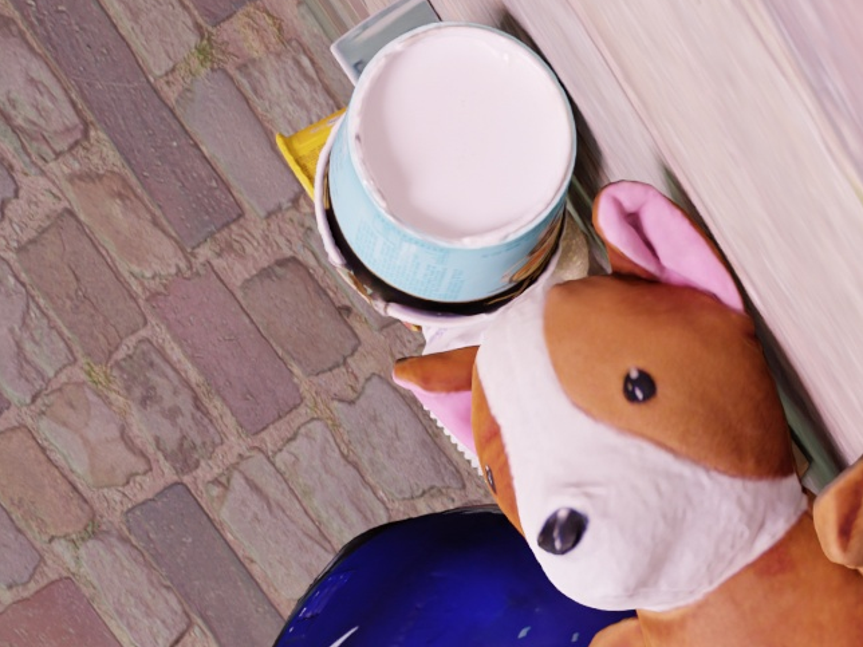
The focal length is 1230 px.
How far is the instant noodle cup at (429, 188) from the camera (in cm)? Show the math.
Opposite edges: (445, 21), (445, 318)
True span ≈ 11.5 cm
Apparent span = 318 - 21 = 297 px
Distance from the camera = focal length · true span / apparent span = 1230 · 11.5 / 297 = 47.6 cm
